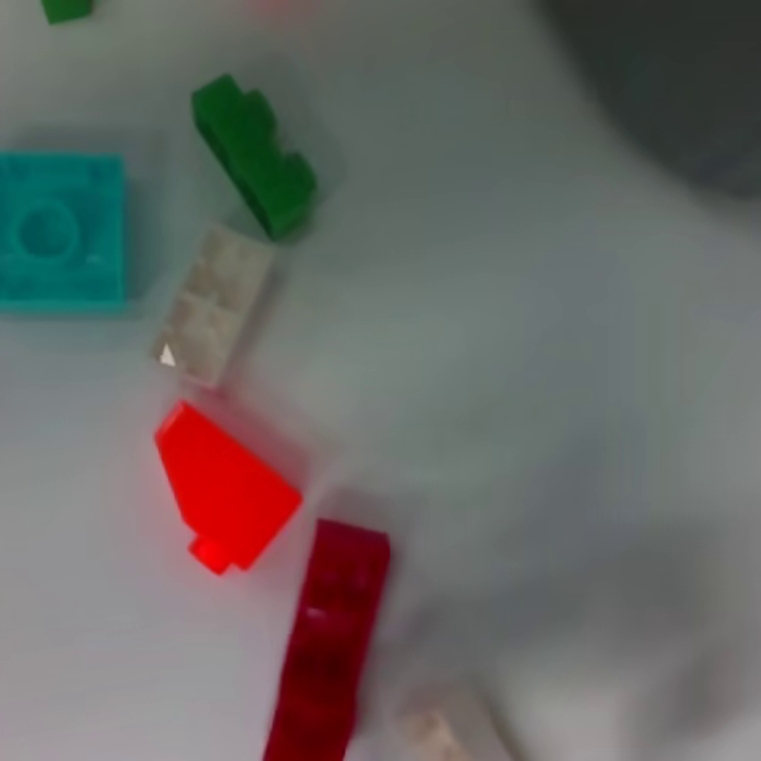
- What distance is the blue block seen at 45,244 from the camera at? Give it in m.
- 0.199 m
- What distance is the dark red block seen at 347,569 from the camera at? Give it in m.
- 0.194 m
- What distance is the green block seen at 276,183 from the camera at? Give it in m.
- 0.199 m
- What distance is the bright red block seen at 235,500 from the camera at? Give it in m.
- 0.191 m
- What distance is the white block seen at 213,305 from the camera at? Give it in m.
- 0.198 m
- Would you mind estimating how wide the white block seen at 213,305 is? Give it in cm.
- 1.5 cm
